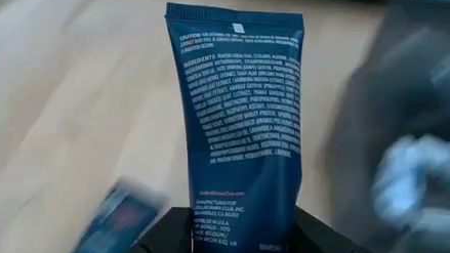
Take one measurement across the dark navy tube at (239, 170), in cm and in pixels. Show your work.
Actual size: about 3.0 cm
Opposite edges: (189, 170), (300, 170)
Size in pixels = 300 - 189 = 111 px
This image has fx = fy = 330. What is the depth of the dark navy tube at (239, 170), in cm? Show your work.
Depth = focal length * actual size / size in pixels = 330 * 3.0 / 111 = 8.9 cm
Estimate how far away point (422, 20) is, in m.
0.36
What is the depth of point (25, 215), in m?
0.26
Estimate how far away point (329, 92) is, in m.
0.37
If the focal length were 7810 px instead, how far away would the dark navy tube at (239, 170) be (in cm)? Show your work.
Depth = focal length * actual size / size in pixels = 7810 * 3.0 / 111 = 211.1 cm
